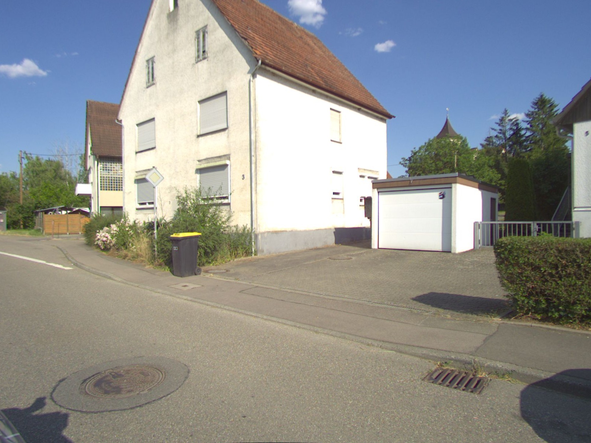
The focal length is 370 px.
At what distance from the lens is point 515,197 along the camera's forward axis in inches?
706

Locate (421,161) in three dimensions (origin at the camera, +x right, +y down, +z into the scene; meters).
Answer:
(22.93, -10.66, 68.94)

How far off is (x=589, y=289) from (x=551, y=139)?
7619 cm

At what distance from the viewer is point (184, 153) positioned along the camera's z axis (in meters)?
15.3

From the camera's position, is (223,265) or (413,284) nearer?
(413,284)

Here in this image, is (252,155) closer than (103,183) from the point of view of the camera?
Yes

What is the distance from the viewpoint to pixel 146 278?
9.47 m

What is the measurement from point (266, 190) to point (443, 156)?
64.5m

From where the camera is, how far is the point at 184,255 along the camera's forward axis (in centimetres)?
907

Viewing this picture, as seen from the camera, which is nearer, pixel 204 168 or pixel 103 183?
pixel 204 168

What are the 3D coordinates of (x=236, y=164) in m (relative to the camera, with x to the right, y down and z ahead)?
(-2.15, -2.02, 13.33)

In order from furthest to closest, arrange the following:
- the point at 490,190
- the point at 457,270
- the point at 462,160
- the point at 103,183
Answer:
the point at 462,160 > the point at 103,183 > the point at 490,190 > the point at 457,270

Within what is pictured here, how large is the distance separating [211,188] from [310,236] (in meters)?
4.37

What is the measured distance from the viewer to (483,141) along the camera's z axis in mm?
77208

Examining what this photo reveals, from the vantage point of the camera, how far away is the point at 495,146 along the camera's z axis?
74.1 meters

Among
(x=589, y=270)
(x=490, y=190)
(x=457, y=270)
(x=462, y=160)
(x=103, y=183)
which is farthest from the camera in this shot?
(x=462, y=160)

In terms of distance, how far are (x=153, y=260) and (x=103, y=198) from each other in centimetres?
2275

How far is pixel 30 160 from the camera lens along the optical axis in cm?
6504

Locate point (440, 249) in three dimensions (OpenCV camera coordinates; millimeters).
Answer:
(4781, 882, 12541)

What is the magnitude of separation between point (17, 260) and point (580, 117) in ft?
68.9

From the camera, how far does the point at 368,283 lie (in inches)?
323

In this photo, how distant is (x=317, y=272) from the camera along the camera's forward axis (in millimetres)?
9649

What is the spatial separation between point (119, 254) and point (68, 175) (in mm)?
77140
